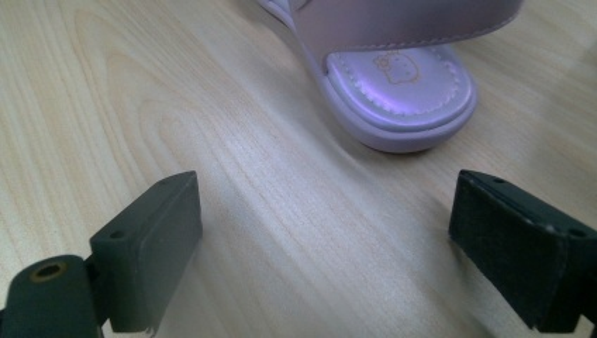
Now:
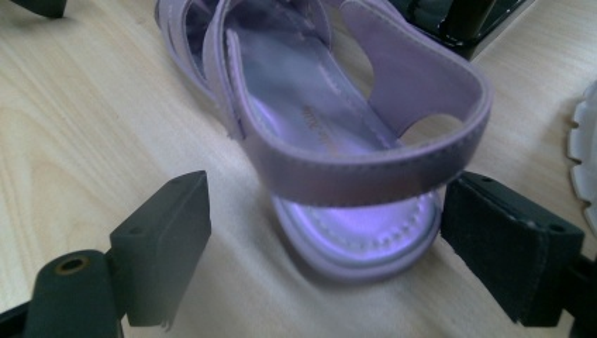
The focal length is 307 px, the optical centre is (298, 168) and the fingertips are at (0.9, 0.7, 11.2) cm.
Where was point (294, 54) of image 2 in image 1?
out of view
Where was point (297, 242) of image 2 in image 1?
[344, 114]
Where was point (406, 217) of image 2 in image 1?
[445, 92]
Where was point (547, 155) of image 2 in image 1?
[583, 73]
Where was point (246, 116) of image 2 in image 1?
out of view
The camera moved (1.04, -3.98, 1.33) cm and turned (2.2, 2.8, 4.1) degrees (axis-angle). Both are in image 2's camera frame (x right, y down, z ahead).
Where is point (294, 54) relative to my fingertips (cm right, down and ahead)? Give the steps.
In image 1: out of view, so can't triangulate
Estimated depth ≈ 14.3 cm
Right of the camera = (x − centre x) × depth / focal length = (294 − 298) × 14.3 / 307 = -0.2 cm
Down from the camera = (y − centre y) × depth / focal length = (54 − 168) × 14.3 / 307 = -5.3 cm
Offset = (right, down, depth) − fingertips = (-0.2, -5.3, 14.3) − (0.9, 0.7, 11.2) = (-1.1, -6.0, 3.1) cm
Between the fingers? no
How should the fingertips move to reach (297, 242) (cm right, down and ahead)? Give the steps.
In image 1: (344, 114)
Lens distortion: small
Corrected for the turn = (344, 114) rotated by (-2.2, -2.8, -4.1) degrees = (325, 124)
Parallax in y = 124 − 242 = -118 px
Pixels from centre = 124 − 168 = -44 px
Depth = (focal length × move down − pixels from centre × move ahead) / parallax = (307 × (-3.98) − (-44) × 1.33) / (-118) = (-1221.86 − (-58.52)) / (-118) = -1163.34 / (-118) = 9.9 cm
Right of the camera = (x − centre x) × depth / focal length = (297 − 298) × 9.9 / 307 = 0.0 cm
Down from the camera = (y − centre y) × depth / focal length = (242 − 168) × 9.9 / 307 = 2.4 cm
Offset = (right, down, depth) − fingertips = (0.0, 2.4, 9.9) − (0.9, 0.7, 11.2) = (-0.9, 1.7, -1.3) cm
Between the fingers? maybe
